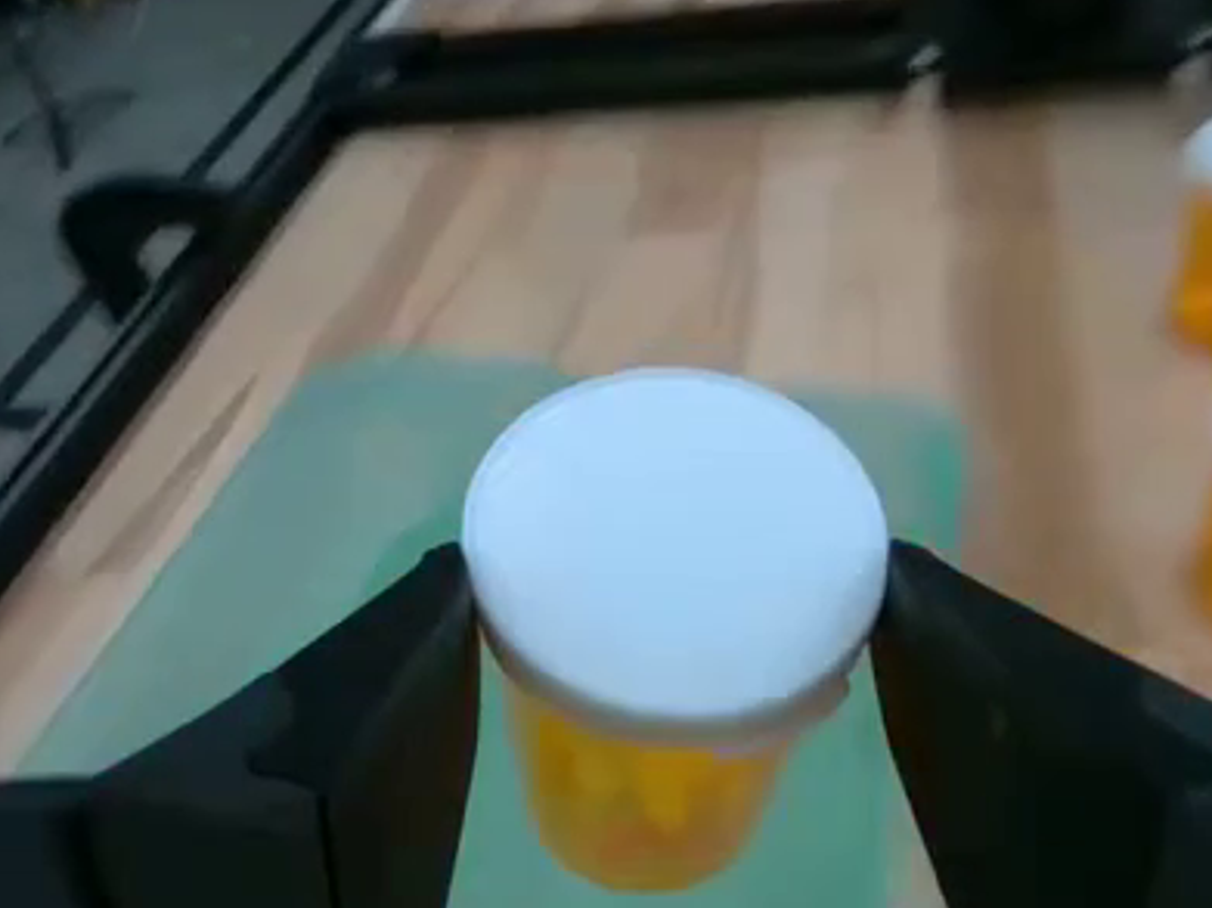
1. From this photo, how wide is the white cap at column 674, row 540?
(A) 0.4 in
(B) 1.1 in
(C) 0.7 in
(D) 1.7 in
(D)
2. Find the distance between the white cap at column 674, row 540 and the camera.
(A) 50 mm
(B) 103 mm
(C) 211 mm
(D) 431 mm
(B)
